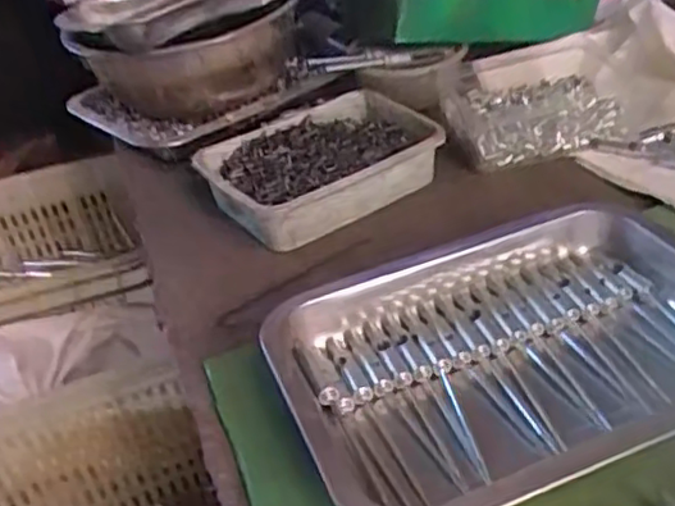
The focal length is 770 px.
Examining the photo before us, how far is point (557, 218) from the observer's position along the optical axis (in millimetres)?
509

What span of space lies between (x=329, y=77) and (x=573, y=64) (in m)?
0.23

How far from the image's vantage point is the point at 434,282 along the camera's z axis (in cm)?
50.8

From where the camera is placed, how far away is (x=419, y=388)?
0.44 m

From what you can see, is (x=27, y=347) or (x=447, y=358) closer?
(x=447, y=358)

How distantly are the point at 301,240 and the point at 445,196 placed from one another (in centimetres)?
12.2

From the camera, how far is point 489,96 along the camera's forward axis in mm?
696

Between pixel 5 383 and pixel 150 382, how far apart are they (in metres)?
0.25

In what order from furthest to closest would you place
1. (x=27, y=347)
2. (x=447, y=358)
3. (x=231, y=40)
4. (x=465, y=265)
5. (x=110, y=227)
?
(x=110, y=227) > (x=27, y=347) > (x=231, y=40) > (x=465, y=265) > (x=447, y=358)

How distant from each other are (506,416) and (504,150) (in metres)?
0.26

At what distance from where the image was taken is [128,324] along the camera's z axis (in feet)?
3.66

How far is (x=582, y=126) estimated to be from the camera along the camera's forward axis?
2.101ft

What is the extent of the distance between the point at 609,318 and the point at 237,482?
0.797ft

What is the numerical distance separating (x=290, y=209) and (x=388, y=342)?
14.2cm

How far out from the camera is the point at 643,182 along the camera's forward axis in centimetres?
59.3

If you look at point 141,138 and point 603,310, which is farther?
point 141,138

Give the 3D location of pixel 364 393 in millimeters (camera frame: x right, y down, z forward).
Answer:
(15, 79, 427)

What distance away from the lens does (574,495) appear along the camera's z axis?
0.37 meters

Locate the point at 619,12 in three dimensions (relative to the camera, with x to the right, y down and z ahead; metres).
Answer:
(0.288, -0.246, 0.783)

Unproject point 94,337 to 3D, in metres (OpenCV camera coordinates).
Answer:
(-0.353, 0.123, 1.120)

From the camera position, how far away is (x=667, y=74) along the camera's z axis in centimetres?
66.2

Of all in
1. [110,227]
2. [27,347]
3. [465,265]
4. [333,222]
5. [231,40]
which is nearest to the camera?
[465,265]

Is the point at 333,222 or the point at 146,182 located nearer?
the point at 333,222
